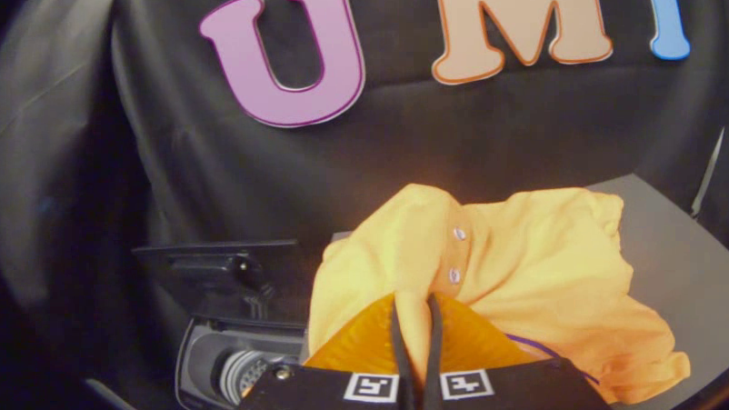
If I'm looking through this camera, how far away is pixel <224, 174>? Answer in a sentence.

The depth is 59.2 cm.

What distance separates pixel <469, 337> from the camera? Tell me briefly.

Roughly 9.6 cm.

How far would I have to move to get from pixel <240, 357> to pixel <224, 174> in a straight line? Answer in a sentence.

I get 45.4 cm.

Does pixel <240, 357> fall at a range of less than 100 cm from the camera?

yes

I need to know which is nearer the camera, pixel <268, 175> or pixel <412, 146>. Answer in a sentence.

I'd say pixel <412, 146>.

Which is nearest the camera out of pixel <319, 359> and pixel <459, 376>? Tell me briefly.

Looks like pixel <459, 376>.

